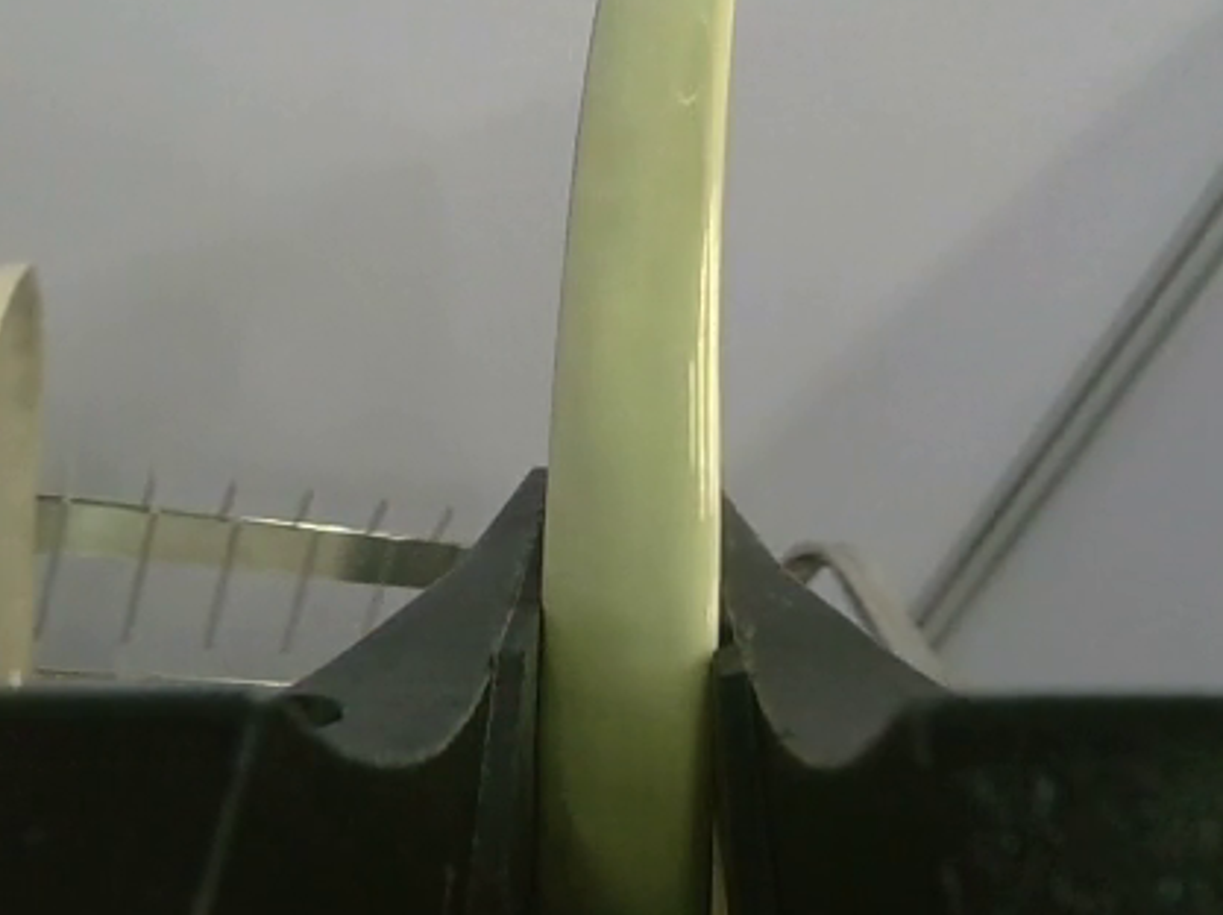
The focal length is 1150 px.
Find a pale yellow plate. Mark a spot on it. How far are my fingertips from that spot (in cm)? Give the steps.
Where the fingertips would meet: pixel (632, 505), depth ≈ 14.9 cm
Pale yellow plate: pixel (632, 500), depth ≈ 9.6 cm
Forward = object depth - fingertip depth = 9.6 - 14.9 = -5.3 cm
Right of the fingertips ≈ 0.1 cm
Down from the fingertips ≈ -0.7 cm
Straight-line distance = √(forward² + right² + down²) = √((-5.3)² + 0.1² + (-0.7)²) = 5.3 cm
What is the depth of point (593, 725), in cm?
9.2
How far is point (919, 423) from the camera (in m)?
0.823
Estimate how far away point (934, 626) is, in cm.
98.8
